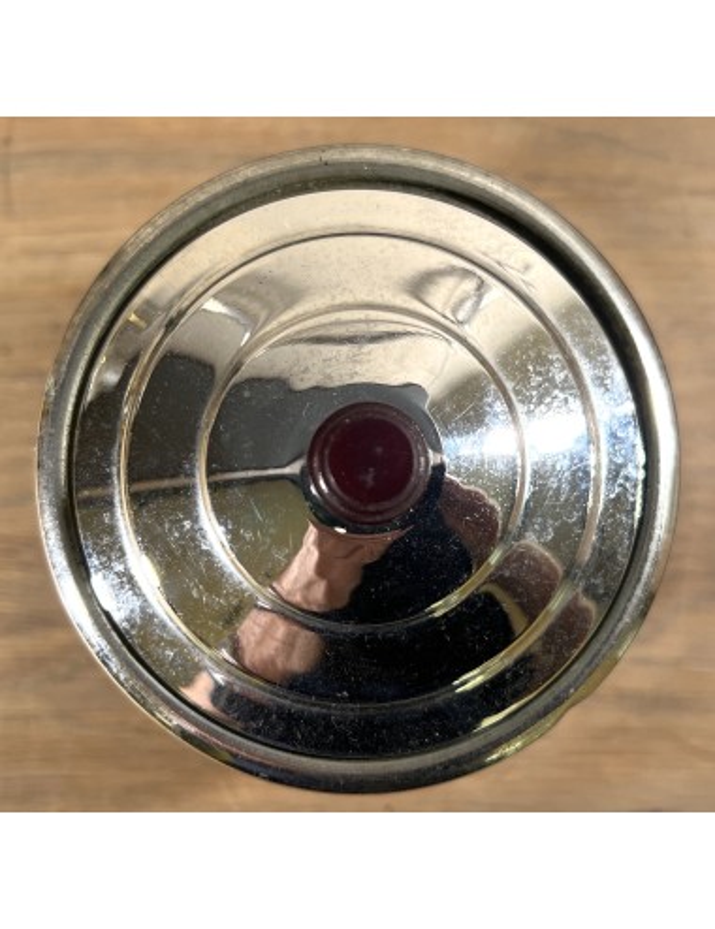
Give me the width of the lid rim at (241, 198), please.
13.0 cm
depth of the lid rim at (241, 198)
About 35.5 cm from the camera.
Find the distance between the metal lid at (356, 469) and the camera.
Maybe 35.2 cm.
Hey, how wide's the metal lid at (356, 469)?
It's about 13.0 cm across.
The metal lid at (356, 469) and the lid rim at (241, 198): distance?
~6.0 cm
